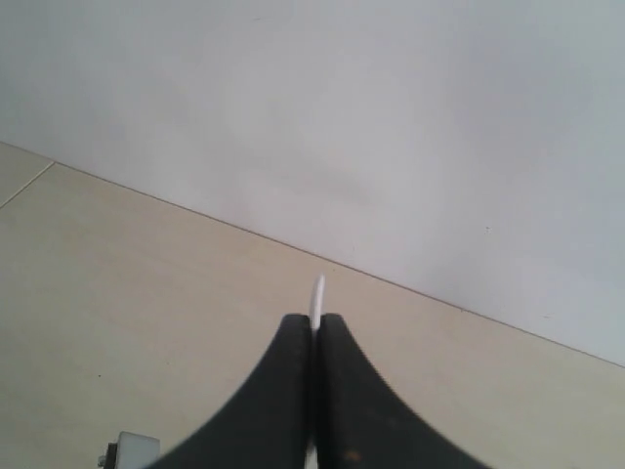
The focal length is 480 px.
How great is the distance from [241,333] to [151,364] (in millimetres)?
118

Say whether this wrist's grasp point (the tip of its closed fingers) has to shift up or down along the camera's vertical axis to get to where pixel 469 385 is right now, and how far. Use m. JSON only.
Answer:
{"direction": "down", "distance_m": 0.169}

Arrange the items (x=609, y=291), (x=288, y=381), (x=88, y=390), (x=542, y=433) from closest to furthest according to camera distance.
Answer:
(x=288, y=381) < (x=609, y=291) < (x=542, y=433) < (x=88, y=390)

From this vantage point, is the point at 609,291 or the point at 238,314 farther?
the point at 238,314

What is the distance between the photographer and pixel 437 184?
49.4 cm

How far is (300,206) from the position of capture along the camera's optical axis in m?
0.639

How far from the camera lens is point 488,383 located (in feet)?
1.884

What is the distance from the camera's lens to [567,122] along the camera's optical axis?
38.2 cm

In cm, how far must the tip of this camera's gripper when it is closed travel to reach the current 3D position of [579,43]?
32.4

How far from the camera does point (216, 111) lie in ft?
1.889

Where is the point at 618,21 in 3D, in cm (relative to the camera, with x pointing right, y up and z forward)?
(20.1, 12.7, 31.7)

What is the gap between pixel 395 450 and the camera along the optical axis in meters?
0.065

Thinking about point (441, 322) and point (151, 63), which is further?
point (441, 322)

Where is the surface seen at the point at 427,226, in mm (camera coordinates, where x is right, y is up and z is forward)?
(132, -12, 549)

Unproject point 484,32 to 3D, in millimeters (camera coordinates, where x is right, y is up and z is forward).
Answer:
(130, 136, 362)

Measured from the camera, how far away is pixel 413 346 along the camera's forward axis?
610mm

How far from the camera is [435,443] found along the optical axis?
0.220 feet

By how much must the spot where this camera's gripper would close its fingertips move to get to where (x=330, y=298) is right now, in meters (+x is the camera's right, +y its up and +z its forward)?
(0.028, -0.083, 0.543)

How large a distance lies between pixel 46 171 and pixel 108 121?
0.844 feet

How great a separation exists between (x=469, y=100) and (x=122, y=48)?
403 mm

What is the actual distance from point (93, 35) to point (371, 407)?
0.621 metres

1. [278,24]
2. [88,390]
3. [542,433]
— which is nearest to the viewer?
[278,24]

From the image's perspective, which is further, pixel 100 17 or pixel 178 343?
pixel 178 343

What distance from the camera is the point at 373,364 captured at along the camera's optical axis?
0.597m

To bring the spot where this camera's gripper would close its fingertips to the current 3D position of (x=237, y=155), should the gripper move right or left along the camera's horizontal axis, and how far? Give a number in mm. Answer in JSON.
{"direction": "left", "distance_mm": 94}

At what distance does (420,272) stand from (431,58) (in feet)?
0.998

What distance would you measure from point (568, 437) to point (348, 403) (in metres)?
0.571
